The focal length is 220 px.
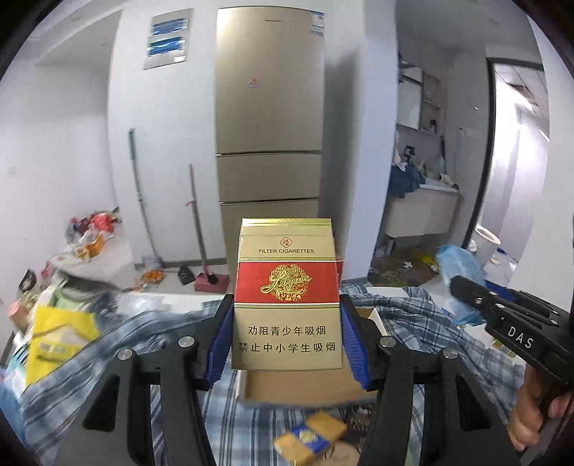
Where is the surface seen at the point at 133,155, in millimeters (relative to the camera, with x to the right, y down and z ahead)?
(-1104, -628, 1223)

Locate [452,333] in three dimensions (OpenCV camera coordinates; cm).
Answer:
(32.7, 18.1, 31.4)

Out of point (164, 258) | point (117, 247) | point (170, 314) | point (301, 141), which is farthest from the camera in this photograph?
point (117, 247)

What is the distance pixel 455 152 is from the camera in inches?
57.39

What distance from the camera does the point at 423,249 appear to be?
6.867 feet

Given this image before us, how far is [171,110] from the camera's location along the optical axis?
3.790 feet

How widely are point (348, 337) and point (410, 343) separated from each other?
0.36 meters

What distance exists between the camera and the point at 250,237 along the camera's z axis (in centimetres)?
12.4

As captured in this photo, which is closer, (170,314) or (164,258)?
(170,314)

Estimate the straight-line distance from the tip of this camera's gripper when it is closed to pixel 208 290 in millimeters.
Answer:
1455

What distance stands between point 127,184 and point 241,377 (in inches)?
65.96

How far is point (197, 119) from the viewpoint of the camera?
1.23 m

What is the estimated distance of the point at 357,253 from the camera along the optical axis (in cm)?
148.4

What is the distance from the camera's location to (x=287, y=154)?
100.7 cm

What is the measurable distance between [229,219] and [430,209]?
1.42 metres

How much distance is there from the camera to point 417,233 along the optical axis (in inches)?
59.91

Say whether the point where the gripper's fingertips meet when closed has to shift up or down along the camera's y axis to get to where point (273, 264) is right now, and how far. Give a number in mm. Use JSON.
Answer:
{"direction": "up", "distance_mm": 23}

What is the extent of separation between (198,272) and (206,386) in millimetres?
1775

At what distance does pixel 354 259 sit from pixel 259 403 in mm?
1371

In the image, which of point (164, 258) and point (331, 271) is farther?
point (164, 258)

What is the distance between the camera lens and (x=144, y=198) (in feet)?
4.59

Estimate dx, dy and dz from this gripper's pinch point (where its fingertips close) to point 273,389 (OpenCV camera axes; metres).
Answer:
(-0.019, 0.179, 0.138)

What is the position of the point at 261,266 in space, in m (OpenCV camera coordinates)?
(-0.013, 0.013, 0.116)

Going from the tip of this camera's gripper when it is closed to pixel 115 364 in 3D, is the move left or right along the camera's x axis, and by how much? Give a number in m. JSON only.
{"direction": "left", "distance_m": 0.063}

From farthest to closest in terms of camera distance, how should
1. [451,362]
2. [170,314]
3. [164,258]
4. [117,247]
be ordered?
[117,247] > [164,258] > [170,314] > [451,362]

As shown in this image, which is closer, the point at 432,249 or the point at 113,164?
the point at 113,164

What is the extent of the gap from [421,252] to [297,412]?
2315 millimetres
